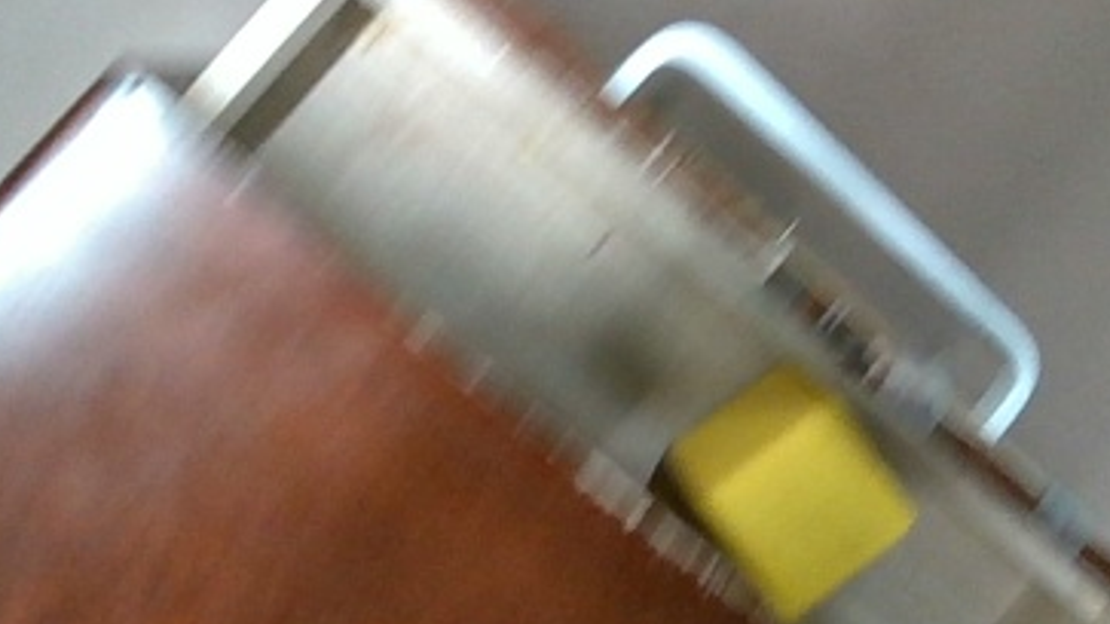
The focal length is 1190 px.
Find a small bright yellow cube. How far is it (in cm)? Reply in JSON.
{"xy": [781, 475], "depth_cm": 34.2}
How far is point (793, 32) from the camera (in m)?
0.50
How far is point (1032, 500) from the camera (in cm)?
33.9
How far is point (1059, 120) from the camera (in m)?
0.53
